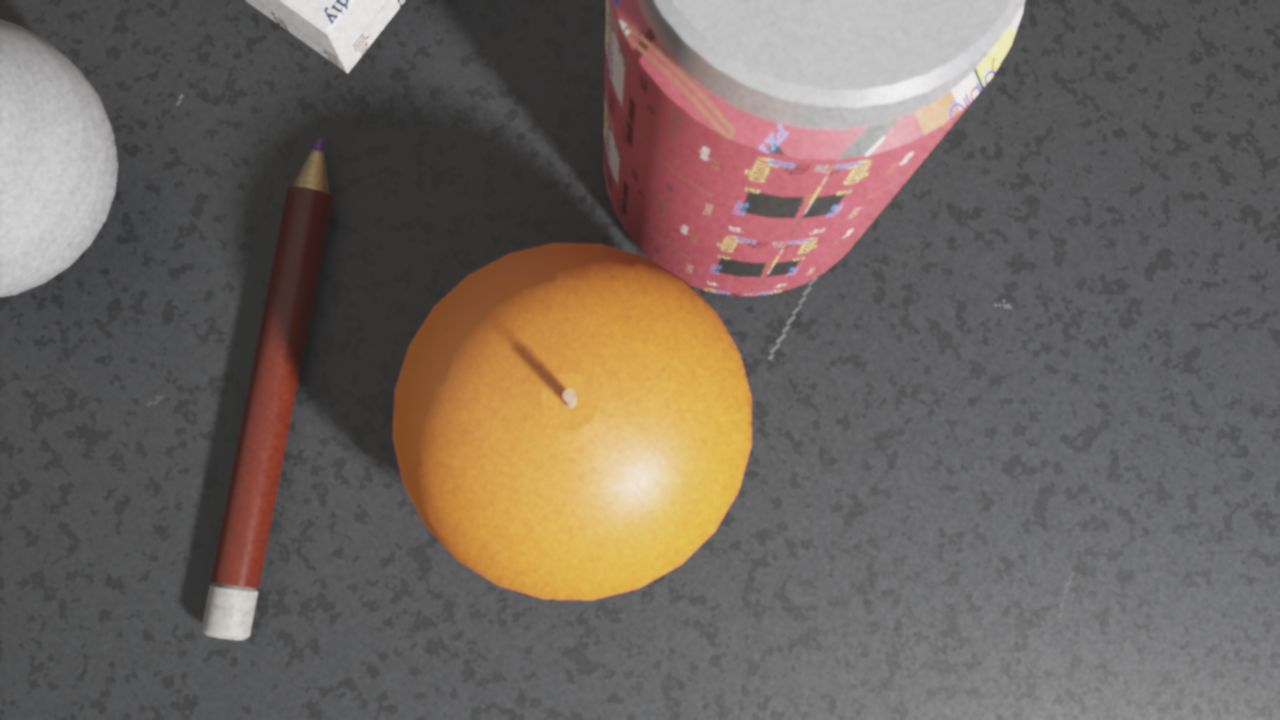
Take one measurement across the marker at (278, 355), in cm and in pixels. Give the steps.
True size ≈ 12.6 cm
Opposite edges: (224, 638), (320, 139)
Size in the image = √((320 - 224)² + (638 - 139)²) = 508 px
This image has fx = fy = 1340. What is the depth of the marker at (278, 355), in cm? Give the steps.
Depth = focal length × true size / size in the image = 1340 × 12.6 / 508 = 33.2 cm
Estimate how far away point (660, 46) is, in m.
0.222
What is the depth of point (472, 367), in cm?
27.2
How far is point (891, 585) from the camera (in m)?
0.338
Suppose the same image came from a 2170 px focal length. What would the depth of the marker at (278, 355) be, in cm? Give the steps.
Depth = focal length × true size / size in the image = 2170 × 12.6 / 508 = 53.8 cm
